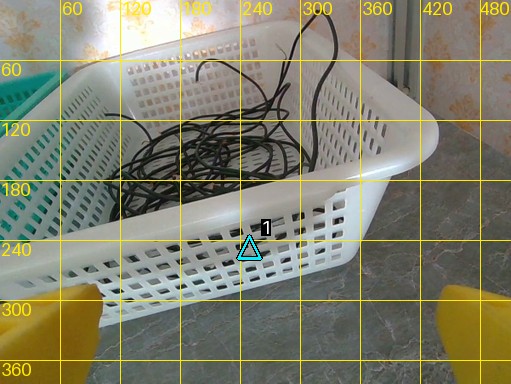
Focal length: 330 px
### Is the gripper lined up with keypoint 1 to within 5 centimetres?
Yes

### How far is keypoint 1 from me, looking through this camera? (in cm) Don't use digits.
Seventeen centimetres

